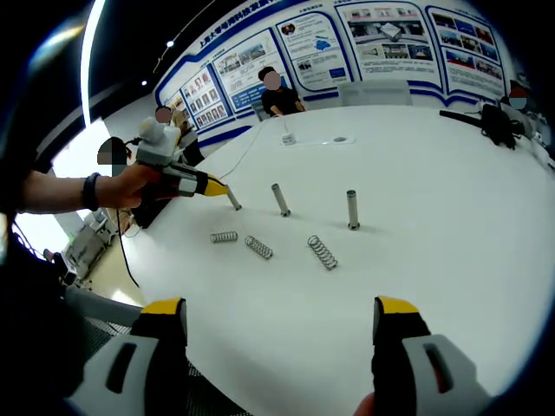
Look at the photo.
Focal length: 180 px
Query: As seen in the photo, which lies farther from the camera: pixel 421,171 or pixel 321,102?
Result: Between pixel 321,102 and pixel 421,171, the one that lies farther from the camera is pixel 321,102.
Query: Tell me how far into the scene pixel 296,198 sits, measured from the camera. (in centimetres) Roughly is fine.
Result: The camera is separated from pixel 296,198 by 33 centimetres.
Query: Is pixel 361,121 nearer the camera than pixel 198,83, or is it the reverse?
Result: Comparing how far pixel 361,121 and pixel 198,83 are from the camera, the nearer is pixel 361,121.
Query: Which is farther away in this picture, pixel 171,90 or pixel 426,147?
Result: Depth comparison of pixel 171,90 and pixel 426,147: the farther is pixel 171,90.
